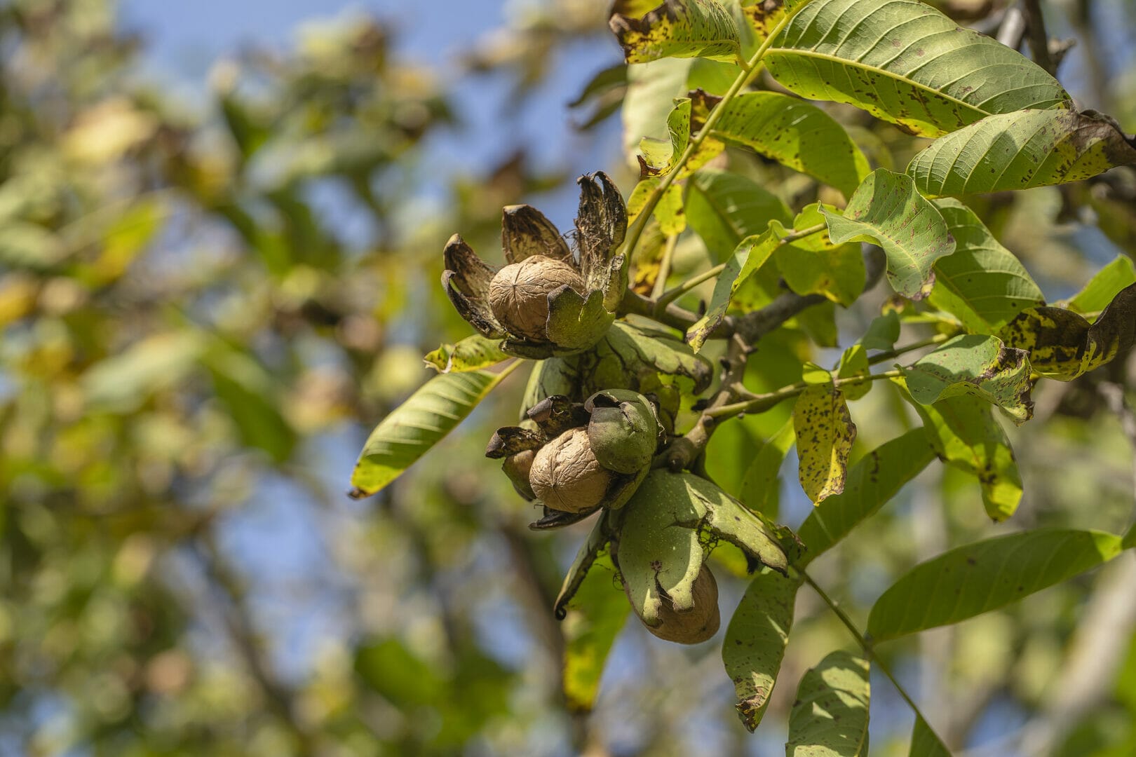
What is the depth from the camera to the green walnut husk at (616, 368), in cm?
95.5
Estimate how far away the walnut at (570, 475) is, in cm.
91.2
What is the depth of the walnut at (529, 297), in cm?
92.9
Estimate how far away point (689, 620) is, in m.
0.902
